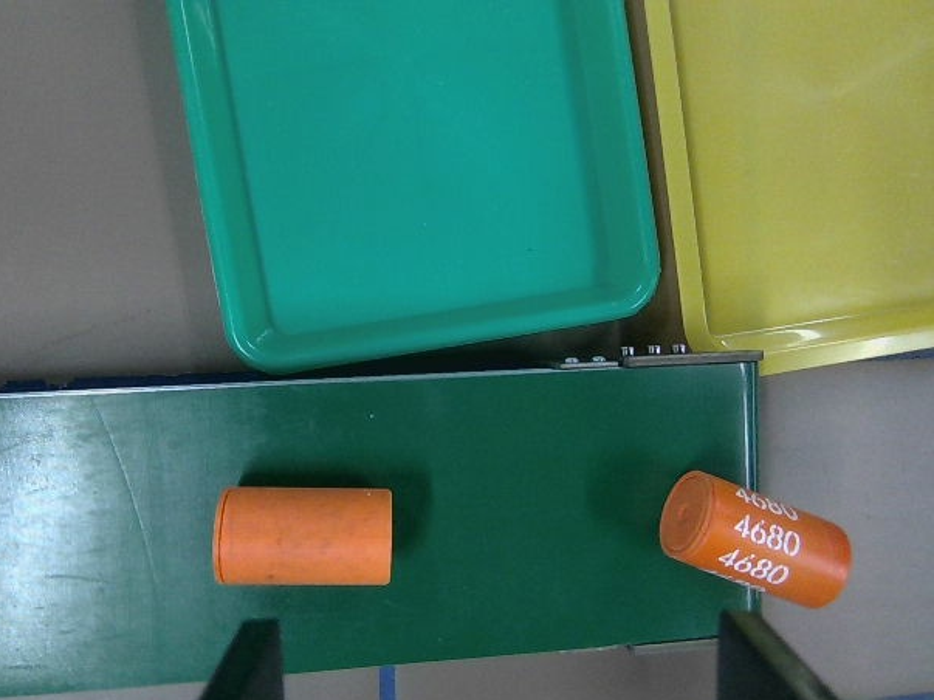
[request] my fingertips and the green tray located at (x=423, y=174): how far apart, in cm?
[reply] About 31.8 centimeters
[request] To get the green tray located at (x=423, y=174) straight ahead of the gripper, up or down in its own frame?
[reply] Up
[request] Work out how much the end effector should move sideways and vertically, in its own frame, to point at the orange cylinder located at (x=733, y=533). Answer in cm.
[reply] Right 12.8 centimeters / down 4.1 centimeters
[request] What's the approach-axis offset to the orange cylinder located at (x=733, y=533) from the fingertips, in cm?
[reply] About 18.4 centimeters
